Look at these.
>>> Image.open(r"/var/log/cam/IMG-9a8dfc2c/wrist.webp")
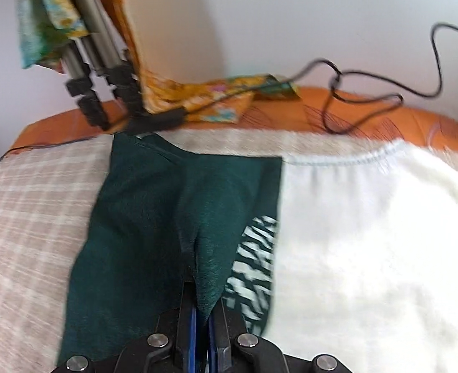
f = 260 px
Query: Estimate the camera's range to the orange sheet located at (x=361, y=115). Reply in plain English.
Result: Somewhere near 24.2 centimetres.
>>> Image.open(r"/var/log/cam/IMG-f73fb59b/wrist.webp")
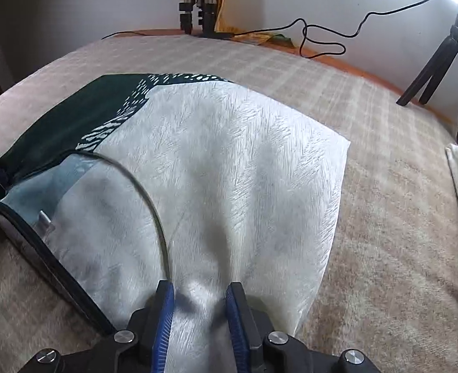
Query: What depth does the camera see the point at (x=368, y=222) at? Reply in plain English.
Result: Roughly 15.9 centimetres.
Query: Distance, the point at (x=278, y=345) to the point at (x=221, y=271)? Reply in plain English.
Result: Close to 4.7 centimetres.
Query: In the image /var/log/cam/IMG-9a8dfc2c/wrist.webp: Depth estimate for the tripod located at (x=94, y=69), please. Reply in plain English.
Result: I'd estimate 21.1 centimetres.
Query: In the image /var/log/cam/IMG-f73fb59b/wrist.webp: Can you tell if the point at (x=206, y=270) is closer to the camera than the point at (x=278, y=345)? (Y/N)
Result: N
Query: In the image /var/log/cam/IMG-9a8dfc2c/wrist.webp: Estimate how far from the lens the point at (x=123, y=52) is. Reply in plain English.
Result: Roughly 20.8 centimetres.
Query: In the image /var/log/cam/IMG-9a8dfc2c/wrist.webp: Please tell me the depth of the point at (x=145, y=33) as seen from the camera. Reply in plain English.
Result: Looks like 23.6 centimetres.
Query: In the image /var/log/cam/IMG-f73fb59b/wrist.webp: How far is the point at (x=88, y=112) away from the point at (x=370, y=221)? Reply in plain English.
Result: ~23.9 centimetres
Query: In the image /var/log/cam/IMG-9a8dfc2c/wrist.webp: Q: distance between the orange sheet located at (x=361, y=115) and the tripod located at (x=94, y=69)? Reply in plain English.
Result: Roughly 27.4 centimetres.
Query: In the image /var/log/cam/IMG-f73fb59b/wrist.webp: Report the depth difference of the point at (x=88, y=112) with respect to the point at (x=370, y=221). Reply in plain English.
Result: 3.4 centimetres behind.
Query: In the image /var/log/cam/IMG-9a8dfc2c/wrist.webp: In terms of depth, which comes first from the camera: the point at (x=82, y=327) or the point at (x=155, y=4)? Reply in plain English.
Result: That would be the point at (x=82, y=327).
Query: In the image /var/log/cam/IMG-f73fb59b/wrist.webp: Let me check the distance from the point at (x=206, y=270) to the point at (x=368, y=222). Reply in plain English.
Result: Approximately 12.0 centimetres.
